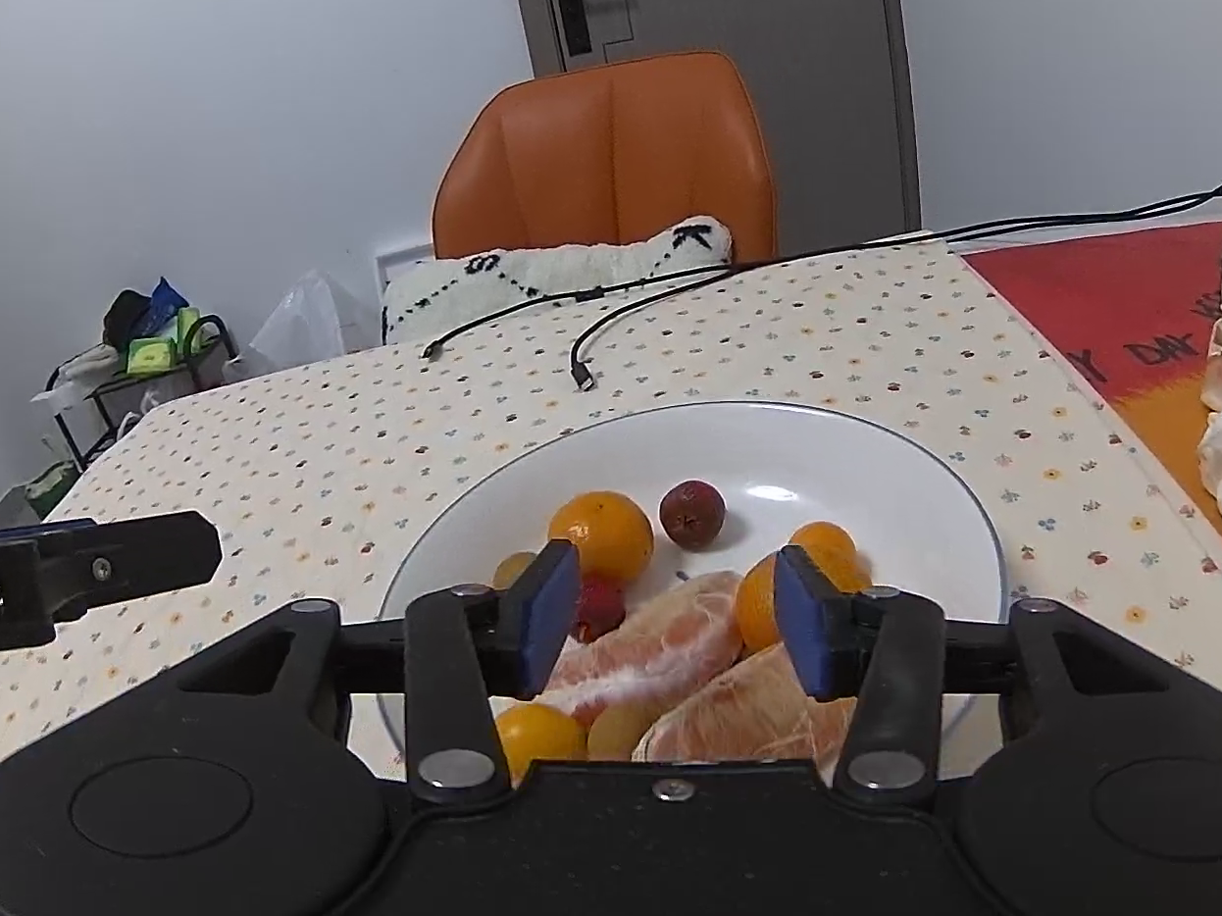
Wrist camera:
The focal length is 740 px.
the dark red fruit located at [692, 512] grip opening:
3 centimetres.
